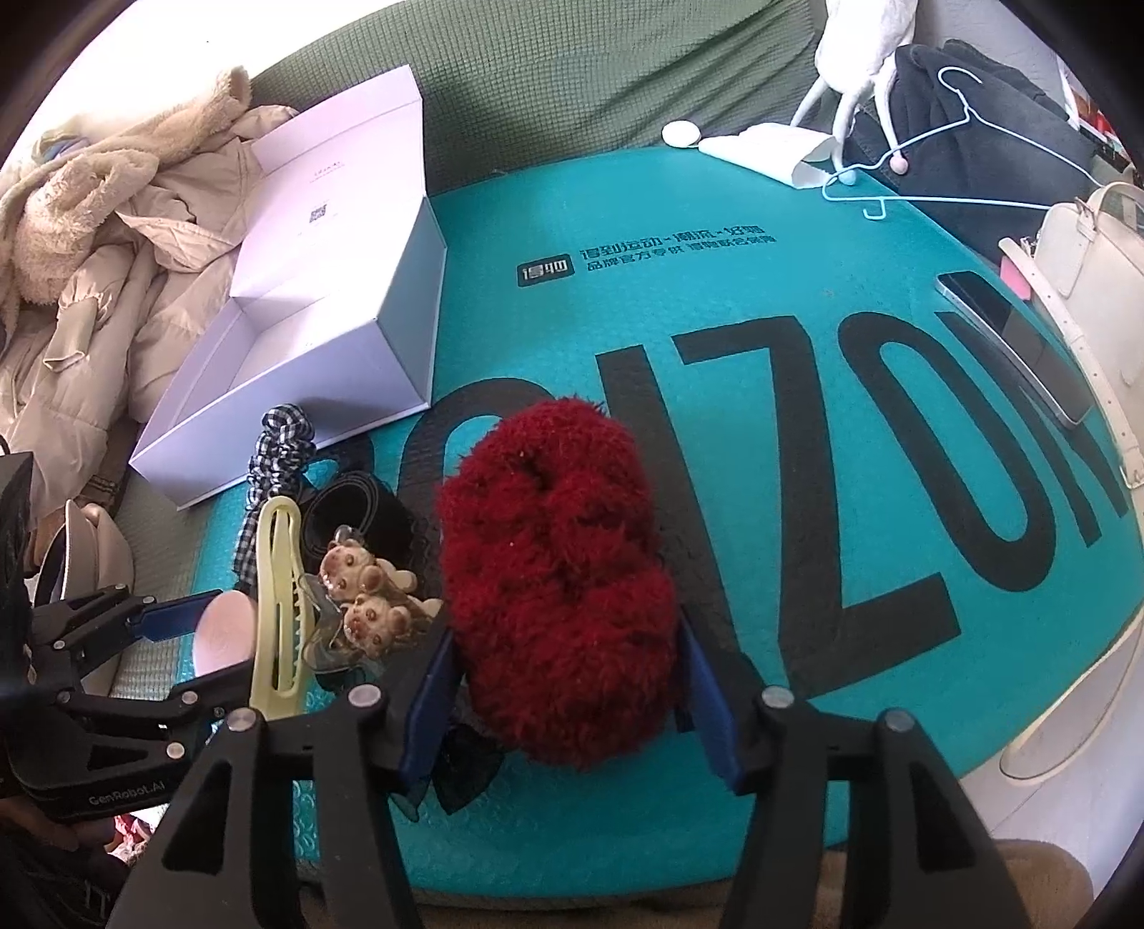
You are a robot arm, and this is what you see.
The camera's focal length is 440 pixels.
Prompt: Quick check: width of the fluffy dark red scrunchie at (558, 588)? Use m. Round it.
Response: 0.05 m

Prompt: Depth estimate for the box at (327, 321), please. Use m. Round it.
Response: 0.31 m

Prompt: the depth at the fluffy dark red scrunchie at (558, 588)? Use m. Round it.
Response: 0.10 m

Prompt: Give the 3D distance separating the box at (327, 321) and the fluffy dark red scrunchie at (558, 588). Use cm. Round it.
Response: 33 cm

